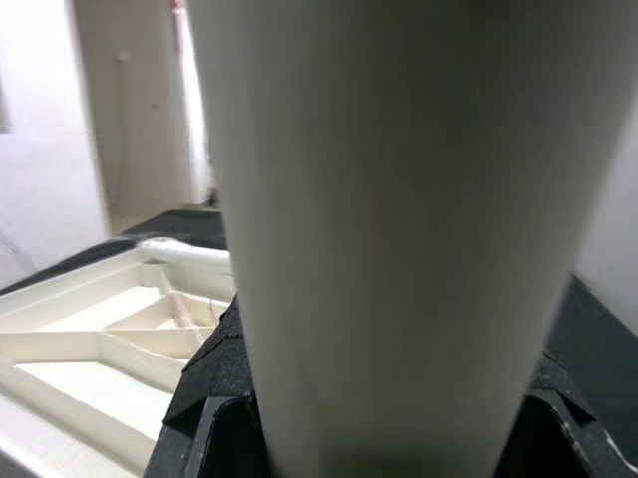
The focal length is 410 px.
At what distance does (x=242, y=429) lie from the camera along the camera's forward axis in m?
0.06

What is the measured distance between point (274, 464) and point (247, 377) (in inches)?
0.60

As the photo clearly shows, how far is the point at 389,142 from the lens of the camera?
1.69 inches

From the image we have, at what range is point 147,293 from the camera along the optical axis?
17.19 inches

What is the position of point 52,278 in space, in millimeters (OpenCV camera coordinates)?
(-266, 44, 403)

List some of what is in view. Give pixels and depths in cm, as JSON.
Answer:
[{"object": "white table leg", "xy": [400, 200], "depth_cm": 4.5}]

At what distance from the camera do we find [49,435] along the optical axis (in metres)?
0.25

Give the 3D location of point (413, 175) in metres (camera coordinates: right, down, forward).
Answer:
(0.010, -0.007, 0.044)

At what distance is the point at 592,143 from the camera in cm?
4.4

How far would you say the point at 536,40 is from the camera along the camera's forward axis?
0.04m

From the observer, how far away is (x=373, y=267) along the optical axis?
0.162 ft

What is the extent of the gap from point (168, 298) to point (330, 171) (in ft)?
1.28

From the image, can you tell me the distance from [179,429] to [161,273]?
0.44 m

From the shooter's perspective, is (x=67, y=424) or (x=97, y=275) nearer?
(x=67, y=424)

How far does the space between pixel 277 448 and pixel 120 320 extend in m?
0.35

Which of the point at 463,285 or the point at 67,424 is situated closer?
the point at 463,285

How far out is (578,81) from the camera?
0.04m

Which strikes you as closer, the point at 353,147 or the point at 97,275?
the point at 353,147
